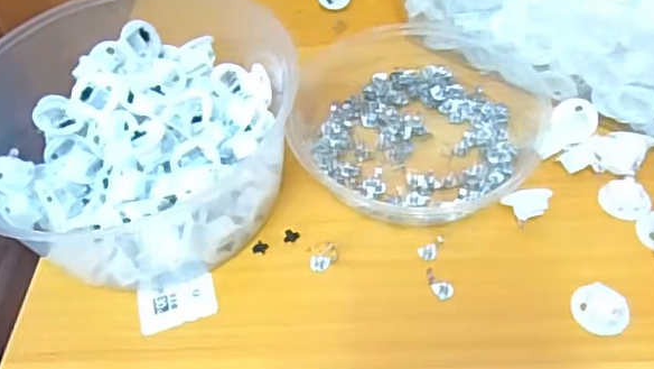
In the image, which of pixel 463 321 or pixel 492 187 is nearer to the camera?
pixel 463 321

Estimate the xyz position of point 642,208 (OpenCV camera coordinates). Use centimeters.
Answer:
(21.4, 1.6, 42.6)

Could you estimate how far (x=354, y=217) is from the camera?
0.45 meters

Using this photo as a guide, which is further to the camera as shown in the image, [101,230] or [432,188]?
[432,188]

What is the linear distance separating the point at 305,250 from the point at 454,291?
103mm

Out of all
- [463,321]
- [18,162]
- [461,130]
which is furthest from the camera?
[461,130]

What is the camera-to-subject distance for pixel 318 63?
1.746 ft

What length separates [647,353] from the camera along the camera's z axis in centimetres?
36.7

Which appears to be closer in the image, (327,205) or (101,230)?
(101,230)

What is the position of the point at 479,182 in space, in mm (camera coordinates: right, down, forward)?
(110, -2, 451)

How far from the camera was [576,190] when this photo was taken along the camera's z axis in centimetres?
44.2

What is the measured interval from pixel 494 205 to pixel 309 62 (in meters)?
0.20

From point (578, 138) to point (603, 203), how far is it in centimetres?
5.2

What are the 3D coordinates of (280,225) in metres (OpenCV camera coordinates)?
(-0.033, 0.029, 0.448)

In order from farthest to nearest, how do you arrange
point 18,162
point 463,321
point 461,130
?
point 461,130, point 18,162, point 463,321

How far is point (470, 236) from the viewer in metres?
0.43

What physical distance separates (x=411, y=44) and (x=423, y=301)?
24.9 cm

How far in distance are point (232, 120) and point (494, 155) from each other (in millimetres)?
194

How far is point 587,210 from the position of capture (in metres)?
0.43

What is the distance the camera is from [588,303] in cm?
38.1

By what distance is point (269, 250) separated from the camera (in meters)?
0.43

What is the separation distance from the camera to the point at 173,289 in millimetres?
423

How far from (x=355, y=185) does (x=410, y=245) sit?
6.2cm
